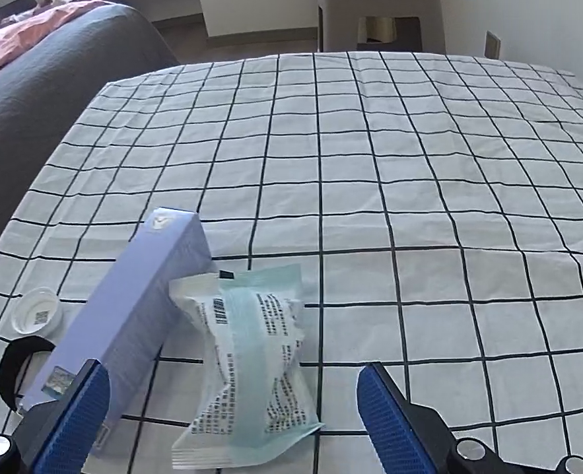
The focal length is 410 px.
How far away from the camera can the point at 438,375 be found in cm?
19.9

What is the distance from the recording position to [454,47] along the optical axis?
50.52 inches

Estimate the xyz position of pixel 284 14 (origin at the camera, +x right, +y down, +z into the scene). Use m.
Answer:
(-0.003, -1.062, 1.736)

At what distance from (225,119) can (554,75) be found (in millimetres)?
478

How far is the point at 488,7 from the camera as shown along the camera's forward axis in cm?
95.0

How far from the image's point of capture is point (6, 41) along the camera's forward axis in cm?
69.2

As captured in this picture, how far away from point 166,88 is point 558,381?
510mm

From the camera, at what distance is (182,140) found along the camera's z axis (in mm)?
386

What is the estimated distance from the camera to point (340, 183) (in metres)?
0.315

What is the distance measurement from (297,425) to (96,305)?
4.76 inches

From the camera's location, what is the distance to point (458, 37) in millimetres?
1235

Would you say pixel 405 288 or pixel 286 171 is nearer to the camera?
pixel 405 288

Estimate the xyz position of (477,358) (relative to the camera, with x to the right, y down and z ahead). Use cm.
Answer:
(10.6, 6.5, 20.4)

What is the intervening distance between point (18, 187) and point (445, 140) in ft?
2.127

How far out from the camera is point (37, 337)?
212 mm

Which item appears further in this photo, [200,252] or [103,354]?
[200,252]

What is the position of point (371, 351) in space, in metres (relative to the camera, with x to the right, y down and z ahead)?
(0.045, 0.062, 0.213)

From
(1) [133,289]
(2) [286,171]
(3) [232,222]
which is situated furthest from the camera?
(2) [286,171]

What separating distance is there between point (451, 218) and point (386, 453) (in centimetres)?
21.5

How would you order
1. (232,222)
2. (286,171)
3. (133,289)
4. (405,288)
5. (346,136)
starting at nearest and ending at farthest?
(133,289) < (405,288) < (232,222) < (286,171) < (346,136)

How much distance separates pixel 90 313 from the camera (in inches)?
7.53

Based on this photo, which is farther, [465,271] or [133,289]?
[465,271]

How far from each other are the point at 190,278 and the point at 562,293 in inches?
9.45
